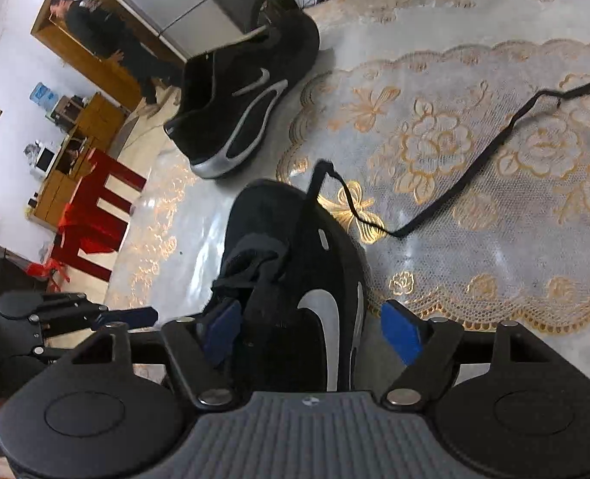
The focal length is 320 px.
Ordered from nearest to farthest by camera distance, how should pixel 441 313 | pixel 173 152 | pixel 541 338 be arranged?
pixel 541 338 → pixel 441 313 → pixel 173 152

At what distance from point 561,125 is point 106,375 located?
0.313m

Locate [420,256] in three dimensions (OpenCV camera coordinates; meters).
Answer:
(0.091, 0.013, 0.222)

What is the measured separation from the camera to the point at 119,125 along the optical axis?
3.220 meters

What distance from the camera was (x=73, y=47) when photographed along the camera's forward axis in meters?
2.386

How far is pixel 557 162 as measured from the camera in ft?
0.588

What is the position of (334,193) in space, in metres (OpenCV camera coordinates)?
(0.036, -0.042, 0.290)

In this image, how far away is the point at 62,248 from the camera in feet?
2.331

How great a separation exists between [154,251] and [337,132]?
0.956ft

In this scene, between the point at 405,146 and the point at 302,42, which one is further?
the point at 302,42

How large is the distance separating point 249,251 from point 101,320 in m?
0.141

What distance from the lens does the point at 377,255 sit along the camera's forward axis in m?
0.242

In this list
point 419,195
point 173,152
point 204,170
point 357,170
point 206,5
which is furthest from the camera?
point 206,5

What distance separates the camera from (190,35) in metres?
1.697

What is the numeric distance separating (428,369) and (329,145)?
0.282m

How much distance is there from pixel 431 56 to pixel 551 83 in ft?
0.453

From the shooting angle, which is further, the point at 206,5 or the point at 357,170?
the point at 206,5

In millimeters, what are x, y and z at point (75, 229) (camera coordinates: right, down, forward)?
(-612, -20, 744)

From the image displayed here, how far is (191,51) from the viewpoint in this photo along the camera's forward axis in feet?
5.993

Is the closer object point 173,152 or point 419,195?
point 419,195

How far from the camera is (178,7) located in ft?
4.833

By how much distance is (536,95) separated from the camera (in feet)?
0.661

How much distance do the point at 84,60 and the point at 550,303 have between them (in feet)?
13.178
